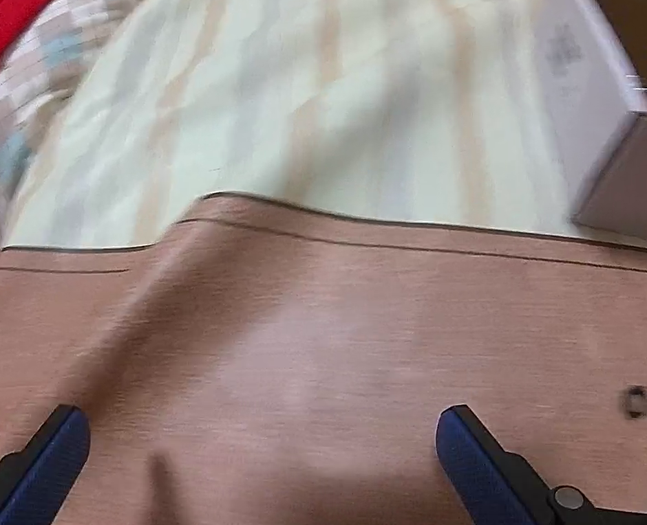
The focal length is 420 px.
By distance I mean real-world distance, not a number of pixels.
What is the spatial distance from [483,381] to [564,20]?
16.4 cm

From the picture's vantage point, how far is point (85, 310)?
0.157 m

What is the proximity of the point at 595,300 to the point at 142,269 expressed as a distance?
0.591 ft

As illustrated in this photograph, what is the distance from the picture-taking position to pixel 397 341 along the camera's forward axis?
0.487 ft

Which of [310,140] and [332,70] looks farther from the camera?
[332,70]

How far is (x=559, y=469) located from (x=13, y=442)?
205 mm

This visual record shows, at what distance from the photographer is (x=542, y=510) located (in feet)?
0.216

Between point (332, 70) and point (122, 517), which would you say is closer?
point (122, 517)

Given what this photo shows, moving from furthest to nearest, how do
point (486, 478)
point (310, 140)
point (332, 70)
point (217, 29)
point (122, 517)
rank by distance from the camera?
1. point (217, 29)
2. point (332, 70)
3. point (310, 140)
4. point (122, 517)
5. point (486, 478)

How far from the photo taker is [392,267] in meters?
0.161

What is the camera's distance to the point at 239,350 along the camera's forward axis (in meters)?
0.147

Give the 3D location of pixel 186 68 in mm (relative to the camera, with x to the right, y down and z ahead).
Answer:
(-75, -114, 218)

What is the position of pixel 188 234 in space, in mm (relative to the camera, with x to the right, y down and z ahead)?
(-48, -10, 146)

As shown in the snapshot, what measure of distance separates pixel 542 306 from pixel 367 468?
0.090m

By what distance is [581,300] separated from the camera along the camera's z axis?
150 millimetres

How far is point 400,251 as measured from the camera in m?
0.164

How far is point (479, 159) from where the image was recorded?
180mm

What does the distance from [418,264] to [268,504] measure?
103mm

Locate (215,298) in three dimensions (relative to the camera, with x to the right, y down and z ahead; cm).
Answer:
(-3.9, 1.3, 14.8)

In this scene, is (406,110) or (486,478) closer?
(486,478)

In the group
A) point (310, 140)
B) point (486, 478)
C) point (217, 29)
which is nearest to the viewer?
point (486, 478)

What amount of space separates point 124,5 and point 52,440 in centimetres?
33.1

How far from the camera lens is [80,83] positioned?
0.235m
